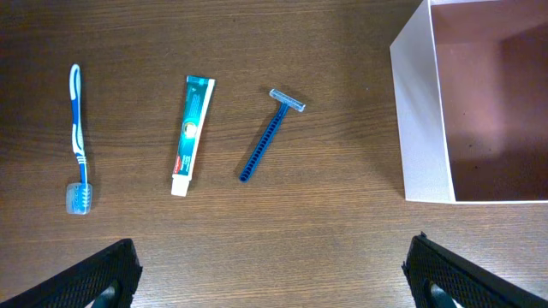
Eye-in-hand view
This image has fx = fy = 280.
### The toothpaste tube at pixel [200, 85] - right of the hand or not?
no

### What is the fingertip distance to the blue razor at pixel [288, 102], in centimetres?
approximately 24.8 centimetres

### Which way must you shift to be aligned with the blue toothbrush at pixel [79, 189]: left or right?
left

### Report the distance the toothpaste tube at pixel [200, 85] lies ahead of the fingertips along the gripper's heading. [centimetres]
approximately 27.1 centimetres

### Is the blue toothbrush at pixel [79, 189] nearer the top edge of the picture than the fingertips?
yes

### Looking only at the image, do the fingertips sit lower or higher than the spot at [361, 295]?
higher

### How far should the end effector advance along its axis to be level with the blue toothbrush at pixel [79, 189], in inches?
approximately 7.9 inches

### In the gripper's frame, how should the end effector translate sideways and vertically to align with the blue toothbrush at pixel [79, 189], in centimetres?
22.7 centimetres left, then 10.6 centimetres down

